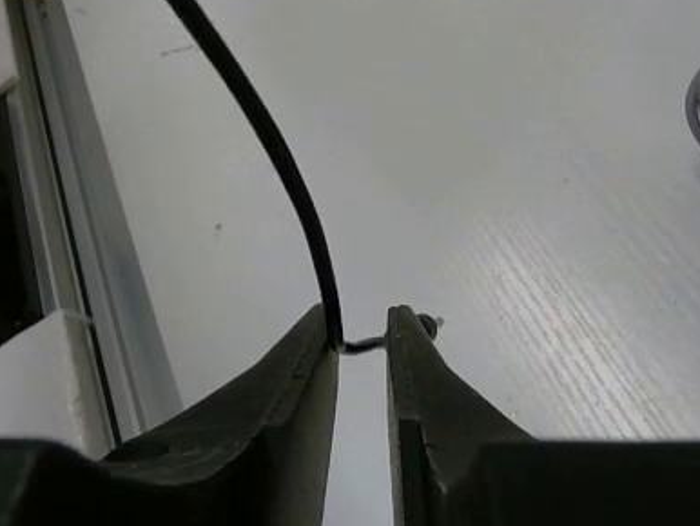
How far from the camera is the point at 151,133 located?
0.402 m

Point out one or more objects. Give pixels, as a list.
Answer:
- cable [214, 51]

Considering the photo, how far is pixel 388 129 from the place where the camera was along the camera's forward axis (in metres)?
0.330

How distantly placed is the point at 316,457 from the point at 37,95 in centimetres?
45.2

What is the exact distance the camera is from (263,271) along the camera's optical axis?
32.5 cm

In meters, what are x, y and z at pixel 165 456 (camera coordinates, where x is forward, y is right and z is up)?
(0.074, -0.019, -0.019)

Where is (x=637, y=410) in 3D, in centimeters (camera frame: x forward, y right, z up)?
(23.2, 9.5, -4.9)

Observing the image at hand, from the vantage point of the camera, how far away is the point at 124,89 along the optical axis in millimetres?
432

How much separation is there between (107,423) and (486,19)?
0.851ft

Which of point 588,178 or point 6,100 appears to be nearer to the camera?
point 588,178

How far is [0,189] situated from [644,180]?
0.350 metres

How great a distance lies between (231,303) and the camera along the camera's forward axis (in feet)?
1.062

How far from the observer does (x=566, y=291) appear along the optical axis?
0.260 meters

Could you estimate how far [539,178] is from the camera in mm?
285

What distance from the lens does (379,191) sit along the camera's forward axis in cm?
31.7

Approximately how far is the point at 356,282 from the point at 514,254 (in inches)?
2.65

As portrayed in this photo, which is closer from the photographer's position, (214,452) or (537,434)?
(214,452)
